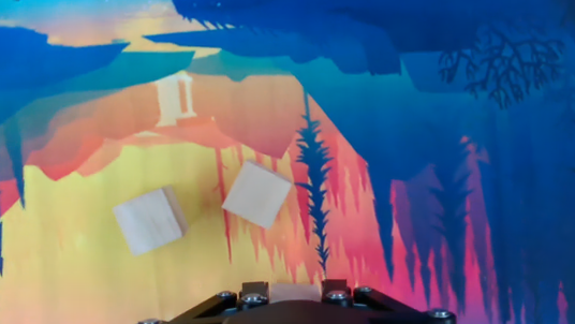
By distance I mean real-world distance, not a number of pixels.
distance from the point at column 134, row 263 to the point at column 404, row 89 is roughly 7.9 in
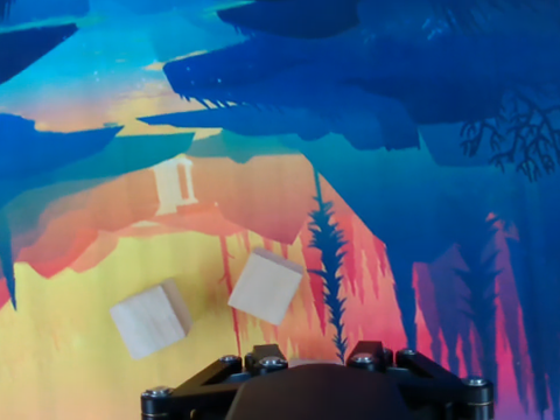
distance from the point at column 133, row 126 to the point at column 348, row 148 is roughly 4.8 in
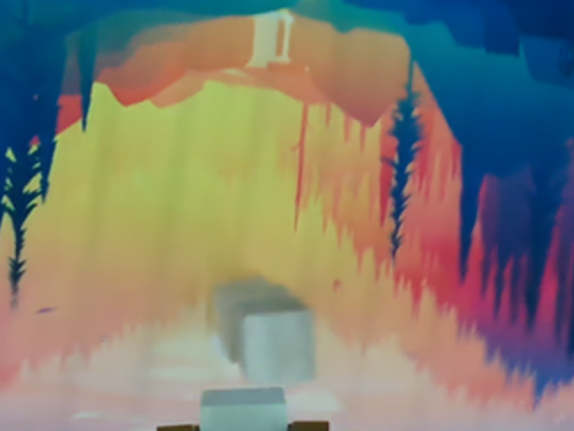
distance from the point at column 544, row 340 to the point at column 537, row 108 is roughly 5.3 in
